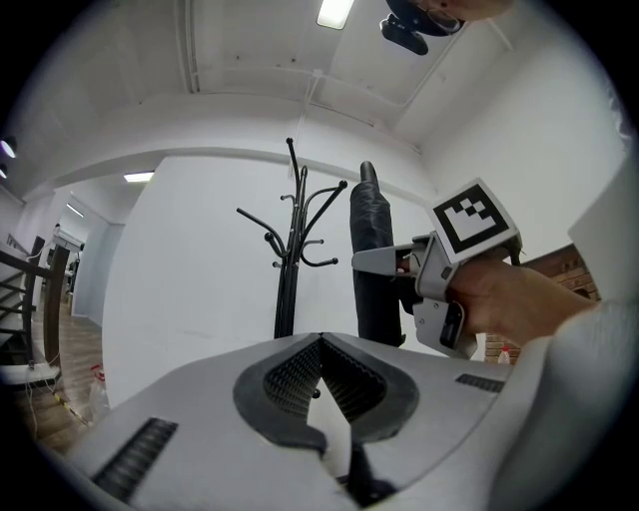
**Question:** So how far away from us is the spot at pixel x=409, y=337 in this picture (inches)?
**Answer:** 31.6 in

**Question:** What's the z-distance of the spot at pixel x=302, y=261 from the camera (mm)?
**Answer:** 789 mm

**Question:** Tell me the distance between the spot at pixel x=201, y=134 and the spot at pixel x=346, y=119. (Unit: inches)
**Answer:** 59.5 in

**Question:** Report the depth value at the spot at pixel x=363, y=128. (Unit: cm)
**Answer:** 139.6 cm

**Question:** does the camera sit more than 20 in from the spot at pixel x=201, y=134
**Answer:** yes

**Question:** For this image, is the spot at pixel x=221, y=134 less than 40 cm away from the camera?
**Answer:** no

